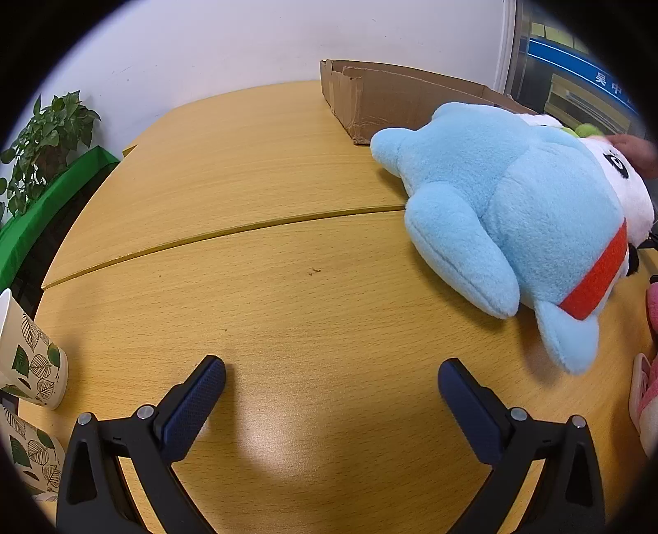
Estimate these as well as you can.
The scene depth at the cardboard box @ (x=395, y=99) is 8.0 inches.
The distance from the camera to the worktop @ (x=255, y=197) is 7.8 inches.
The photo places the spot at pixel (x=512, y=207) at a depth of 3.9 inches.
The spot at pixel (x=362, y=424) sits 3.9 inches from the camera.
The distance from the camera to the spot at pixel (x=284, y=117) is 13.4 inches.
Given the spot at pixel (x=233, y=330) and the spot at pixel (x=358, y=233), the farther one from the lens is the spot at pixel (x=358, y=233).
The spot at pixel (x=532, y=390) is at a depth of 3.9 inches.
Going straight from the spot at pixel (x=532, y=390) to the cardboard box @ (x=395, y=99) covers 10.9 inches.
